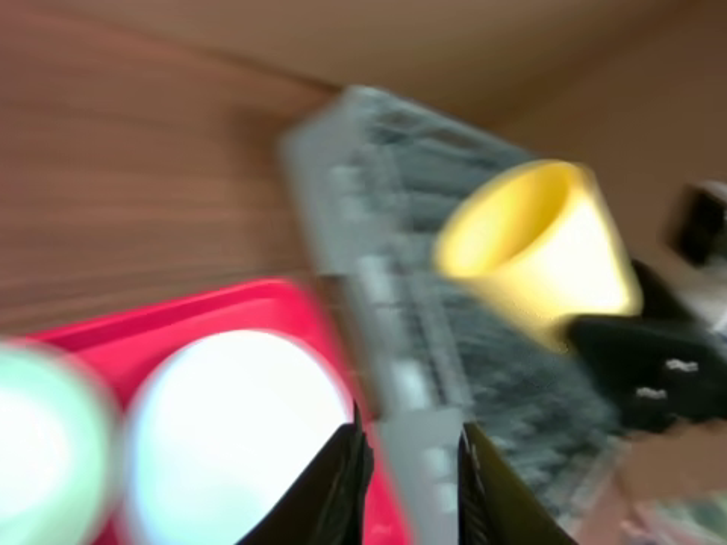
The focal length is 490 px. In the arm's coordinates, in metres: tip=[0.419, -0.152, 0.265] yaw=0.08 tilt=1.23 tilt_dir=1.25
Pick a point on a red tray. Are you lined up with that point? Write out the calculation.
Red tray: at (121, 342)
Where the gripper would land if lowered straight down: (8, 539)
Offset right in the picture ~ 0.017 m
Offset up in the picture ~ 0.117 m
Picture right, in the arm's axes = (cos(yaw), sin(yaw)) = (cos(0.08), sin(0.08)) = (0.997, 0.080)
Picture up, in the arm's axes = (-sin(yaw), cos(yaw)) = (-0.080, 0.997)
Move = offset right * picture right + offset up * picture up = 0.017 * (0.997, 0.080) + 0.117 * (-0.080, 0.997) = (0.008, 0.118) m
Target = tip + move = (0.419, -0.152) + (0.008, 0.118) = (0.427, -0.034) m
Length of the move = sqrt(0.008**2 + 0.118**2) = 0.118 m
Lined up (within 0.02 m)? 0.118 >= 0.02, so no
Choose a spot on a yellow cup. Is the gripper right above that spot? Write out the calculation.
Yellow cup: at (542, 280)
Where the gripper would land if lowered straight down: (8, 539)
Offset right in the picture ~ 0.098 m
Offset up in the picture ~ 0.092 m
Picture right, in the arm's axes = (cos(yaw), sin(yaw)) = (cos(0.08), sin(0.08)) = (0.997, 0.080)
Picture up, in the arm's axes = (-sin(yaw), cos(yaw)) = (-0.080, 0.997)
Move = offset right * picture right + offset up * picture up = 0.098 * (0.997, 0.080) + 0.092 * (-0.080, 0.997) = (0.090, 0.100) m
Target = tip + move = (0.419, -0.152) + (0.090, 0.100) = (0.509, -0.052) m
Length of the move = sqrt(0.090**2 + 0.100**2) = 0.135 m
Lined up (within 0.02 m)? 0.135 >= 0.02, so no
